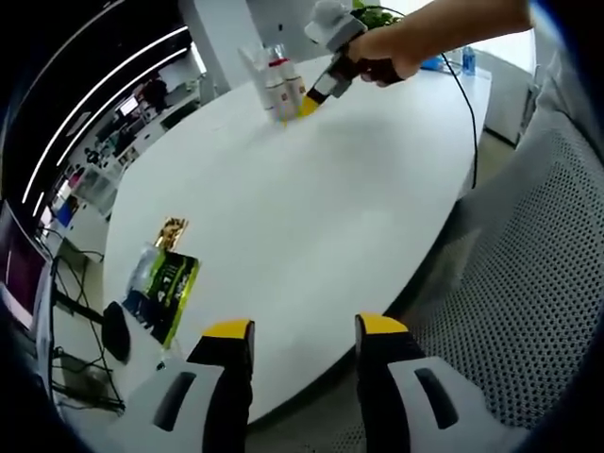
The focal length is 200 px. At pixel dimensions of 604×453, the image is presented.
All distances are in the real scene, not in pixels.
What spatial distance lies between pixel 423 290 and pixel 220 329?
0.150 m

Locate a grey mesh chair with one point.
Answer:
[528,283]

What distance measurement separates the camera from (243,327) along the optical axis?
0.092m

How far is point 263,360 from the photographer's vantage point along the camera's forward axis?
0.134m

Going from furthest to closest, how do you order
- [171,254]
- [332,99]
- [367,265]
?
[332,99] > [171,254] > [367,265]

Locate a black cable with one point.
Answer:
(472, 112)

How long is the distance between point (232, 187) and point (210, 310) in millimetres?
177

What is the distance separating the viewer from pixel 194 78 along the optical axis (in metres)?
2.998

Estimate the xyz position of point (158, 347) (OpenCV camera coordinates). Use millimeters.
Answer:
(-171, 140, 152)

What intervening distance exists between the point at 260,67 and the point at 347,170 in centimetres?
27.6

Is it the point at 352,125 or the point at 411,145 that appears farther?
the point at 352,125

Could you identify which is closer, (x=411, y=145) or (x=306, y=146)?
(x=411, y=145)

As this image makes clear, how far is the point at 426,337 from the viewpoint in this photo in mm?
114

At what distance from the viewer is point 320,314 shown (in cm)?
14.9

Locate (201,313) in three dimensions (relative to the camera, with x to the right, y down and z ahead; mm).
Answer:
(-106, 88, 171)

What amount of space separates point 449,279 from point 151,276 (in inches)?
13.76

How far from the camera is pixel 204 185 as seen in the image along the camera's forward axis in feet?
0.998

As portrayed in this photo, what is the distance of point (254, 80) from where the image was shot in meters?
0.308

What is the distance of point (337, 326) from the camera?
0.460ft

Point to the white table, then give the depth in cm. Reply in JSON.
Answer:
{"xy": [311, 208], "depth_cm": 21.5}
